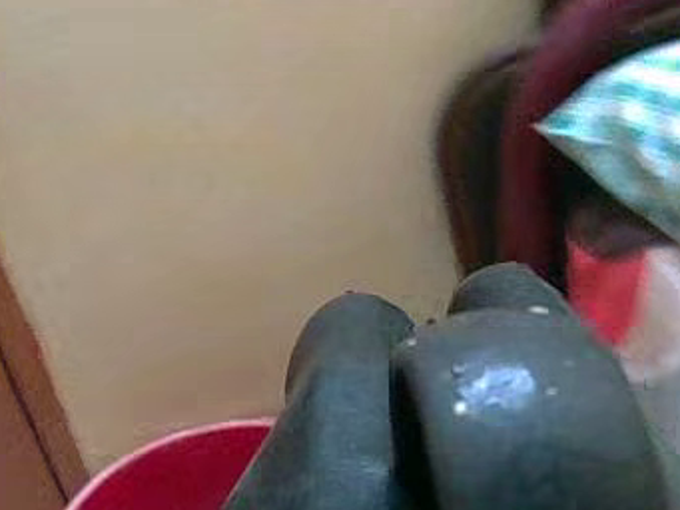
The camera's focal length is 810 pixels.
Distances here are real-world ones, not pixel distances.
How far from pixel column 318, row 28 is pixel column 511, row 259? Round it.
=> Close to 26 cm.
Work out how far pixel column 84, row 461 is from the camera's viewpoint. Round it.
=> Around 88 cm.
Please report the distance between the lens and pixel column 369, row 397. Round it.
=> The camera is 7 cm from pixel column 369, row 397.
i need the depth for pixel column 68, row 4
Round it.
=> Roughly 66 cm.
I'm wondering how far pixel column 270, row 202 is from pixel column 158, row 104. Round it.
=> Roughly 13 cm.
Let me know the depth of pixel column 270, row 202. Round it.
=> Roughly 76 cm.
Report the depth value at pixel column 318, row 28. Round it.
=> 69 cm, roughly.
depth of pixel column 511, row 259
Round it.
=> The depth is 70 cm.
